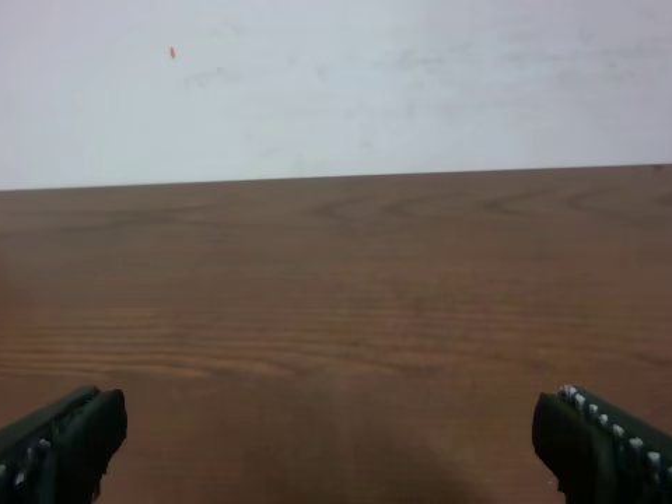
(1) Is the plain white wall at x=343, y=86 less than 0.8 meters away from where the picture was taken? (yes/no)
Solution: Yes
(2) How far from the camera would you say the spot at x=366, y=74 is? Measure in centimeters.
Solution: Around 55.0 centimeters
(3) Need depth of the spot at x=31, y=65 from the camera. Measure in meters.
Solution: Around 0.552 meters
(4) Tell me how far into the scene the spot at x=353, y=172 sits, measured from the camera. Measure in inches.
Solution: Around 24.1 inches
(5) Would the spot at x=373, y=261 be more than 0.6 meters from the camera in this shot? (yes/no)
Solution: No
